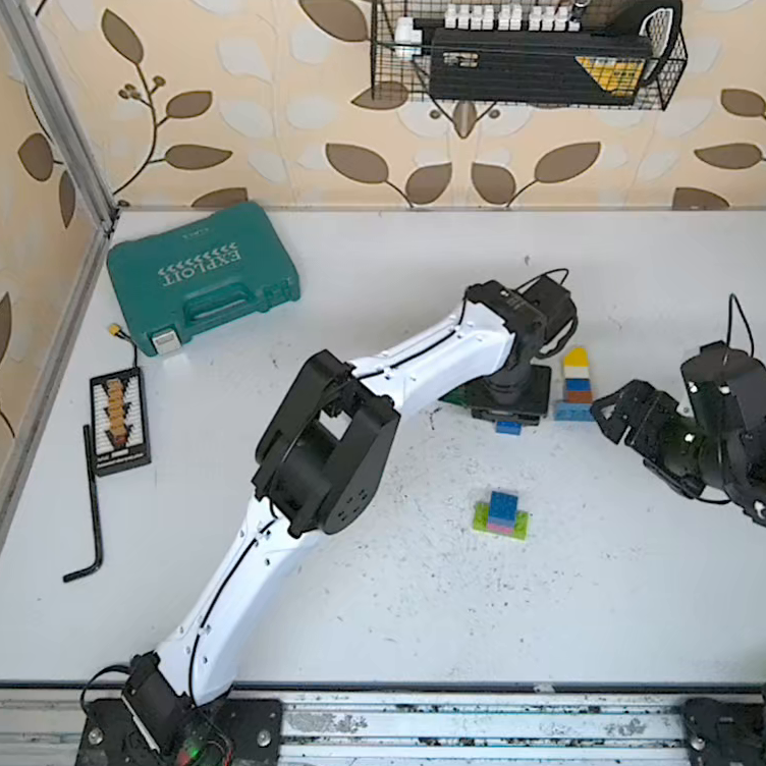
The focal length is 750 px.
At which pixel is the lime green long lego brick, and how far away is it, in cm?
(522, 531), 89.4 cm
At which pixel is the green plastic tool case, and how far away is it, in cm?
(181, 285), 107.3 cm
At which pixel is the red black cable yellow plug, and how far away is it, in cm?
(135, 364), 103.6 cm
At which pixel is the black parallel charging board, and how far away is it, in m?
(124, 422), 0.970 m
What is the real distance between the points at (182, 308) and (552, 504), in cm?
56.6
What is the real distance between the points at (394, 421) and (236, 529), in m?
0.18
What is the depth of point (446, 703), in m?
0.78
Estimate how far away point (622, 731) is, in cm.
76.5
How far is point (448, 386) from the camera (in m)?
0.68
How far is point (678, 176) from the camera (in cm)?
119.8
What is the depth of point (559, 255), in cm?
117.4
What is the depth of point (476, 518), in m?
0.90
